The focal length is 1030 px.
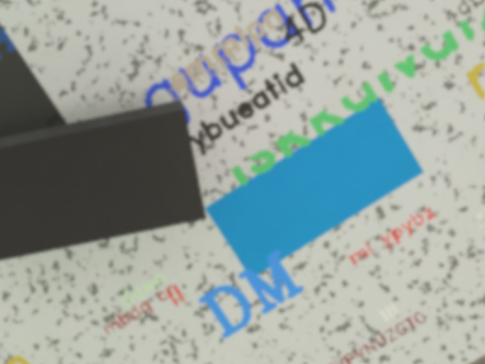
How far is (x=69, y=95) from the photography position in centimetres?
34.6

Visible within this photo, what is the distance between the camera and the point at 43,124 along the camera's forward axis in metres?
0.347

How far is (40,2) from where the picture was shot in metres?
0.340

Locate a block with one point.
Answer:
[80, 182]

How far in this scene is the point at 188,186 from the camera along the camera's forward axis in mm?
326

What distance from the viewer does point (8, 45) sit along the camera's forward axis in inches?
13.45

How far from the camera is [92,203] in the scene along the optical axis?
1.061 feet
